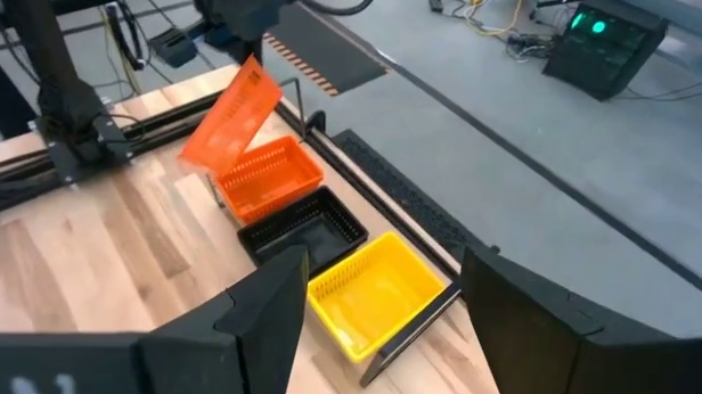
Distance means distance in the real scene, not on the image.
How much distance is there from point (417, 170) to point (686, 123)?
199.2cm

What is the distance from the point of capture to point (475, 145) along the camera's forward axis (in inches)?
84.72

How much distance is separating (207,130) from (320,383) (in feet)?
1.222

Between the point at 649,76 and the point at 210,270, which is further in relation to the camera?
the point at 649,76

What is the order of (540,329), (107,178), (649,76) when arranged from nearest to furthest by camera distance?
1. (540,329)
2. (107,178)
3. (649,76)

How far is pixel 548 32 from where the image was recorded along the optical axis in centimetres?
308.7

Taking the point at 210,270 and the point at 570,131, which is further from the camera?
the point at 570,131

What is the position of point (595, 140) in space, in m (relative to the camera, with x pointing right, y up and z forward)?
(1.528, 0.353, 2.264)

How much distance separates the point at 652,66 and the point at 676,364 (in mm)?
3733

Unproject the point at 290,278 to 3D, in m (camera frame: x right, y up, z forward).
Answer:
(-0.014, -0.018, 0.082)

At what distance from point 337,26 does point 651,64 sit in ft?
8.131

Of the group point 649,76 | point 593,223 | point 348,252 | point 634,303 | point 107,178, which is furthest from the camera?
point 649,76

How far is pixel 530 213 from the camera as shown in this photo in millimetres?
1862

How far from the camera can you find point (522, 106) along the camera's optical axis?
242.8 cm

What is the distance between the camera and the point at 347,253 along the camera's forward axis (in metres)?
0.552

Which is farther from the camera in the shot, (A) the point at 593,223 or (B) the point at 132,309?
(A) the point at 593,223

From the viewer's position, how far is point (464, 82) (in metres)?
2.555

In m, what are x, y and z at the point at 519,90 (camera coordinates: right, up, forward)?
(1.171, 0.743, 2.538)

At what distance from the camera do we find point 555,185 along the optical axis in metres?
2.006

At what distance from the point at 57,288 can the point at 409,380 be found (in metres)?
0.558

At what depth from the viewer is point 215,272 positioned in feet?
1.974

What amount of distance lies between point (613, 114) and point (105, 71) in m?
3.346

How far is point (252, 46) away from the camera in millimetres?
439
